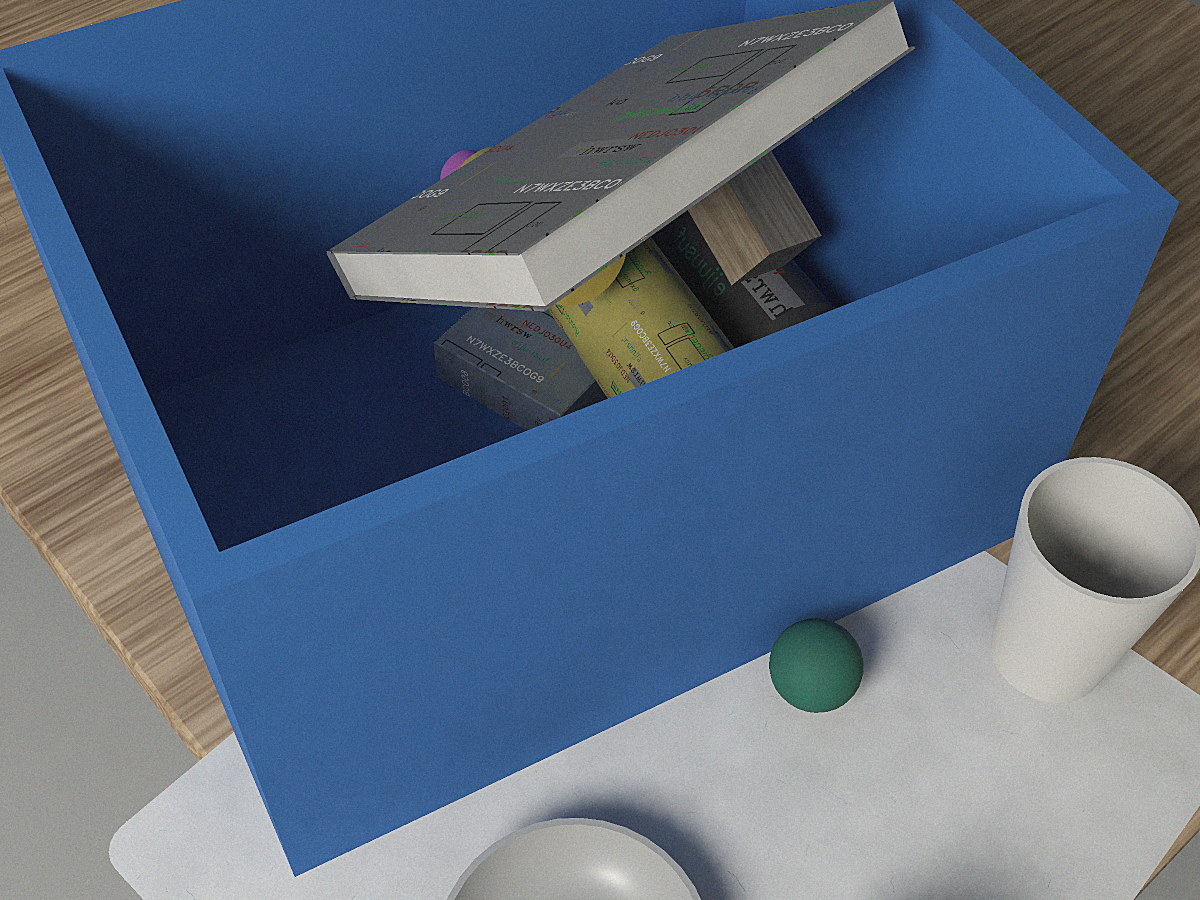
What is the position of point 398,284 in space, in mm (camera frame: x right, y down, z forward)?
(-83, -68, 603)

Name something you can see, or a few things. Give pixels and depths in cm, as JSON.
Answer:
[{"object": "ball", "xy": [816, 665], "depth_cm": 64.7}]

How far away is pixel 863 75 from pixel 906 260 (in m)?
0.151

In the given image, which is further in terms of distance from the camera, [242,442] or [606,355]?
[242,442]

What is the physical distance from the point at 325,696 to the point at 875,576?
0.930 feet

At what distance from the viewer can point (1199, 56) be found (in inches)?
39.05

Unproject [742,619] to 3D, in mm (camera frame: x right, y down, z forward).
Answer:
(64, 76, 655)

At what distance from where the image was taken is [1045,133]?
0.608 m

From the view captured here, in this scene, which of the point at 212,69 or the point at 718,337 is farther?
the point at 718,337

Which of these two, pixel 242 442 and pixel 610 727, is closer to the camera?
pixel 610 727

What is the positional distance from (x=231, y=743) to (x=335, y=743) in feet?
0.409

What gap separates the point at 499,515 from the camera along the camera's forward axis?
19.65 inches

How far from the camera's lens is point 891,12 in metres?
0.614

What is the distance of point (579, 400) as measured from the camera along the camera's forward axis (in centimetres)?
75.3

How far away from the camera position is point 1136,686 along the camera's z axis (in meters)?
0.689

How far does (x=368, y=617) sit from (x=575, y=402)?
26.7cm

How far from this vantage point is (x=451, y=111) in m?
0.743

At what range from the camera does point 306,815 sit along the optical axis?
0.588 m
